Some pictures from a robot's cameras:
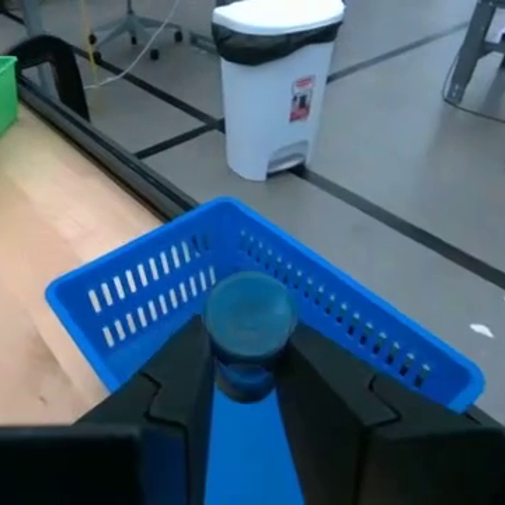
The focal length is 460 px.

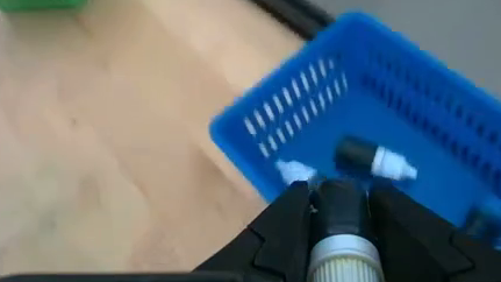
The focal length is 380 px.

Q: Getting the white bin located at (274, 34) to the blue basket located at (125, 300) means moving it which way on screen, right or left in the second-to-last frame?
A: left
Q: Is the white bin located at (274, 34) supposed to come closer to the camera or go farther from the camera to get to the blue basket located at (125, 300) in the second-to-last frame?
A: closer
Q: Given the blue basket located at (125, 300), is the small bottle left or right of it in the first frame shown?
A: right
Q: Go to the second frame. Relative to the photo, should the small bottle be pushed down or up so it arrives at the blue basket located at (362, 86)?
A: up
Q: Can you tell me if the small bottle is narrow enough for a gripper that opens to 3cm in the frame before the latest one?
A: Yes.
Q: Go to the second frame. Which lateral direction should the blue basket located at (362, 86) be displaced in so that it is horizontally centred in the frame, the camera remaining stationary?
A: left
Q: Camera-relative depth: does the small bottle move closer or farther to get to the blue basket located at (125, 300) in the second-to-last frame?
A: farther
